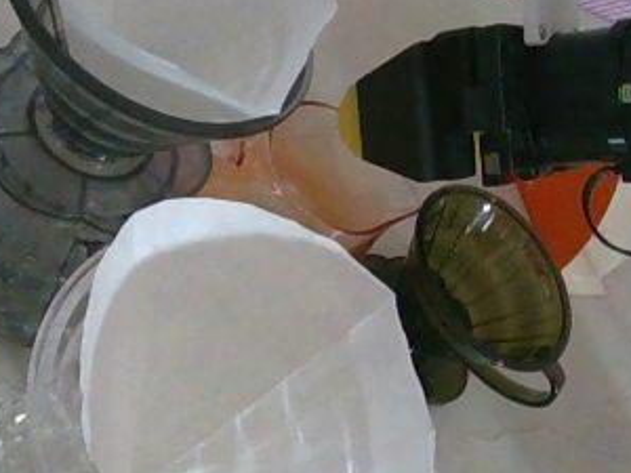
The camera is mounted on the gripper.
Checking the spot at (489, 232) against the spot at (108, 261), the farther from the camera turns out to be the spot at (489, 232).
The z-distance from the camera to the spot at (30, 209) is 282 millimetres.
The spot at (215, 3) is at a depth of 284 millimetres.
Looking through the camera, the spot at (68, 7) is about 217 millimetres away.
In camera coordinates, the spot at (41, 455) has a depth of 162 millimetres.
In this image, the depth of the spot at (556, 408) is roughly 536 millimetres.
